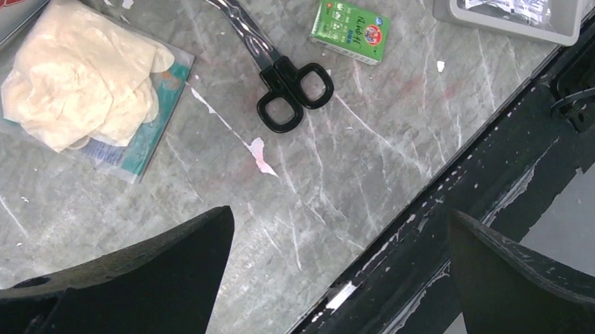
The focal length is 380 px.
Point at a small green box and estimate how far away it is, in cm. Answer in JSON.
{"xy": [350, 29], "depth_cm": 28.1}
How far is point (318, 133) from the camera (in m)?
0.304
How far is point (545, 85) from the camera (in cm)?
38.0
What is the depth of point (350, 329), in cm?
33.7
